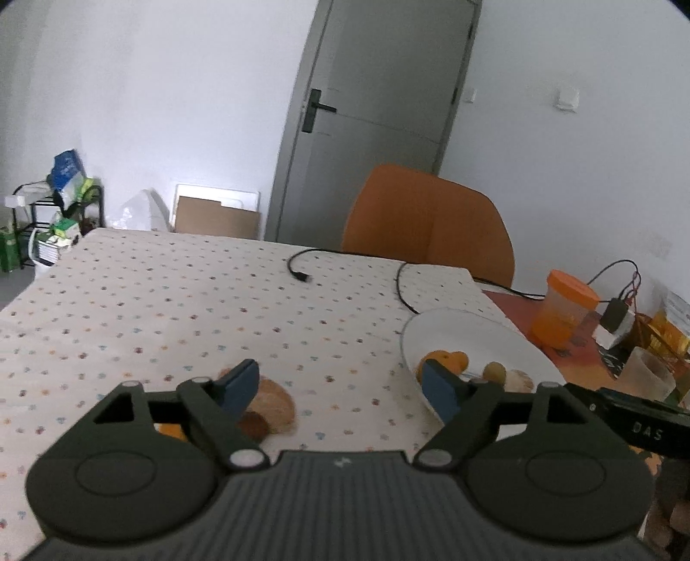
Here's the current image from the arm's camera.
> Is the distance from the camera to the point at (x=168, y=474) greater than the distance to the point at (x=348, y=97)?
no
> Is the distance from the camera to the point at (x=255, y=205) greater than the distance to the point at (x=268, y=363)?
yes
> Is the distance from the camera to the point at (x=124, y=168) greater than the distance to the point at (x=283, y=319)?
yes
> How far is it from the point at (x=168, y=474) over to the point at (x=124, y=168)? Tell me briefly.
My estimate is 6 feet.
